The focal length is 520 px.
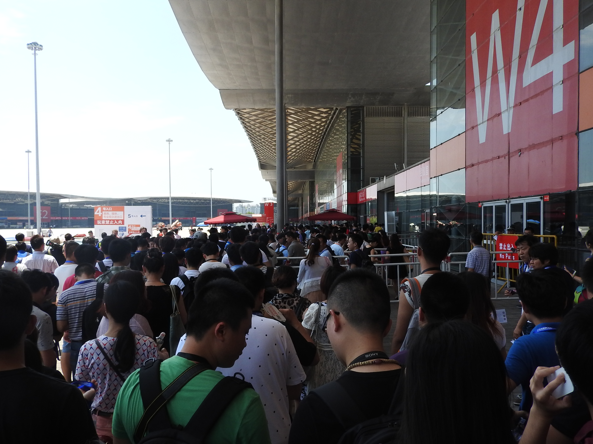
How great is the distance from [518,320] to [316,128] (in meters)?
50.1

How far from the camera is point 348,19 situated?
2557cm

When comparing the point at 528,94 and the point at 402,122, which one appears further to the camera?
the point at 402,122

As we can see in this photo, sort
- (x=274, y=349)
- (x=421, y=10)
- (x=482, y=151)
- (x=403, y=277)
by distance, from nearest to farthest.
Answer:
(x=274, y=349) < (x=403, y=277) < (x=482, y=151) < (x=421, y=10)

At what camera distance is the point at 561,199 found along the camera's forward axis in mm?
11602

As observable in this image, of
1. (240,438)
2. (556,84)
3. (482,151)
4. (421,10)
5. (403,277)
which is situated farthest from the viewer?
(421,10)

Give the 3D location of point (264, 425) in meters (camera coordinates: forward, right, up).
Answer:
(1.95, -0.12, -0.78)

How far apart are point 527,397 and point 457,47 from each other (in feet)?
58.4

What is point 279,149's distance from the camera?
80.1ft

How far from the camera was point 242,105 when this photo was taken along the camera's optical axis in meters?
39.3

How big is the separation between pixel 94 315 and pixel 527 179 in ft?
38.4

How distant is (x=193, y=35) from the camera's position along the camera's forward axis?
27220mm

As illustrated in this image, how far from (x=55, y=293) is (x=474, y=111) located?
579 inches

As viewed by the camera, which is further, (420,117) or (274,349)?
(420,117)

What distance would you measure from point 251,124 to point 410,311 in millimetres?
48909

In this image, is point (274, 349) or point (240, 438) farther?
point (274, 349)

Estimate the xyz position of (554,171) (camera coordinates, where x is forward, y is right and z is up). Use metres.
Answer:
(11.83, 5.91, 1.15)

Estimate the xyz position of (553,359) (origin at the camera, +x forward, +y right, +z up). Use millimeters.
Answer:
(2663, 1344, -718)

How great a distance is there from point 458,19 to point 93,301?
1705 cm

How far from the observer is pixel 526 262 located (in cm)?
827

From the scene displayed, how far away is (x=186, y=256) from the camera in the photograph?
6.68 metres

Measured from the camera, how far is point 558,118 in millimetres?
11625

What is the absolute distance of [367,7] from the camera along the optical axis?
80.2 feet
